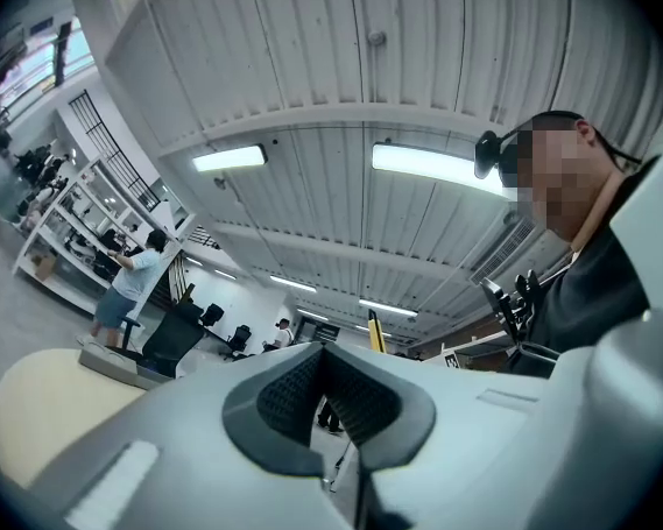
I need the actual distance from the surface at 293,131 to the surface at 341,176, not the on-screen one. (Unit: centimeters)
68 cm
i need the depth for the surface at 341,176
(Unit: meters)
1.74 m
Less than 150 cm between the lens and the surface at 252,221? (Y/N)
N
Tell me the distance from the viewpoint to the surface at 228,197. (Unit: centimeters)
256 cm
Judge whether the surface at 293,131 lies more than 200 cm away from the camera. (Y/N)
N
